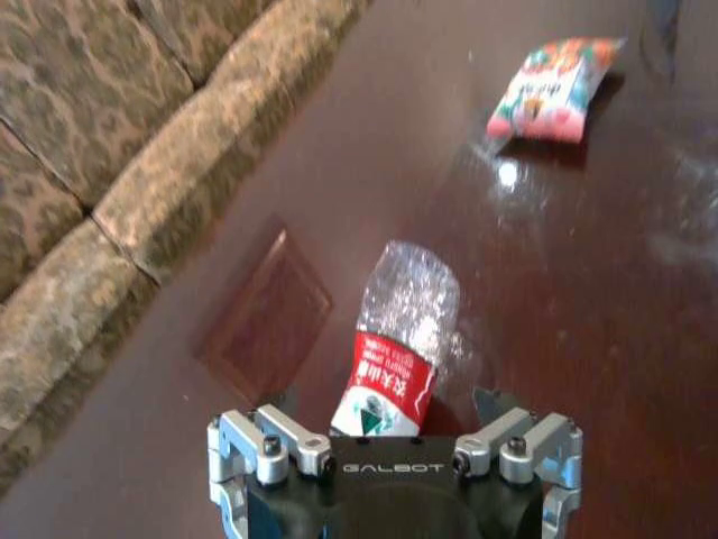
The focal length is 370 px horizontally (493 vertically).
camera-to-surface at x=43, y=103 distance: 46.5 inches
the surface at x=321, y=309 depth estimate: 15.3 inches
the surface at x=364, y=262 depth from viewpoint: 15.5 inches
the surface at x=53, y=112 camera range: 47.0 inches
